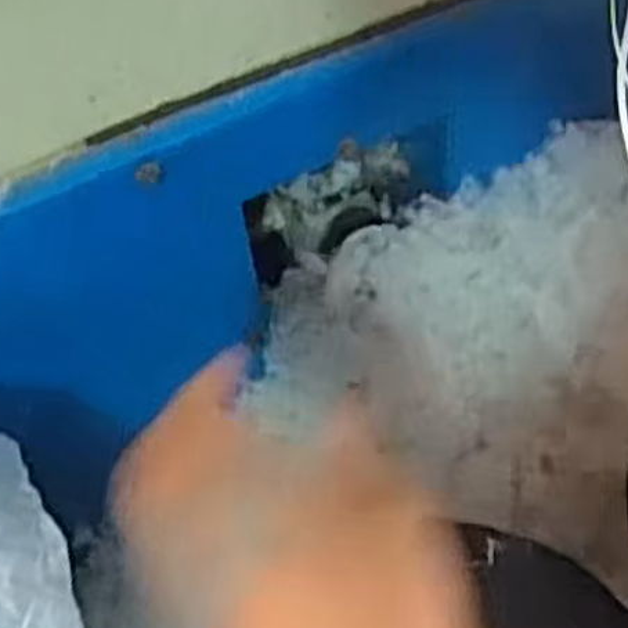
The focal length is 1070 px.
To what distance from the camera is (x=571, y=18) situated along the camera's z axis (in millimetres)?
665

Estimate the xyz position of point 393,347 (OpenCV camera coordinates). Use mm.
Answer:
(54, 21, 742)

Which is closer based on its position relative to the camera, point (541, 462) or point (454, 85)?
point (454, 85)

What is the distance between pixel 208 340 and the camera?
74.3 cm

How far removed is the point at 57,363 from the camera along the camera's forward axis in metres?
0.676

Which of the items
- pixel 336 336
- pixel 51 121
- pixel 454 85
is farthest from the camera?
pixel 336 336

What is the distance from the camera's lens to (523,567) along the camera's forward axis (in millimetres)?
496

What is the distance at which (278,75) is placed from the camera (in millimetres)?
598

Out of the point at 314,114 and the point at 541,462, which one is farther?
the point at 541,462

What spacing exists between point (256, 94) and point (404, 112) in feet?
0.391

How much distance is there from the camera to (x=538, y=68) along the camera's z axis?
2.285 feet

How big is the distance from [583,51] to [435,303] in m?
0.196

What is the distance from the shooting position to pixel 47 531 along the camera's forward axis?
579mm

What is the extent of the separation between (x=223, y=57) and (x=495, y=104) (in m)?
0.218

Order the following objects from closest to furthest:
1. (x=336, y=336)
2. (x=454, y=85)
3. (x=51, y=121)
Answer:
(x=51, y=121) → (x=454, y=85) → (x=336, y=336)

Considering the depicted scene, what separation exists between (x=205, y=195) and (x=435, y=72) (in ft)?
0.541

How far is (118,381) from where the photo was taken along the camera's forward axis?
0.719m

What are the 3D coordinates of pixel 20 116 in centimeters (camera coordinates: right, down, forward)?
(-15.5, -10.4, 55.9)

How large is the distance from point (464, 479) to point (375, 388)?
0.089 metres

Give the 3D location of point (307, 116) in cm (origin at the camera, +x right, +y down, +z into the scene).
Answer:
(-0.4, -11.5, 61.7)

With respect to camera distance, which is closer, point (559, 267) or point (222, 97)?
point (222, 97)

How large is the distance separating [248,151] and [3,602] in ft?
0.875

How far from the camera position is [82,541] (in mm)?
875
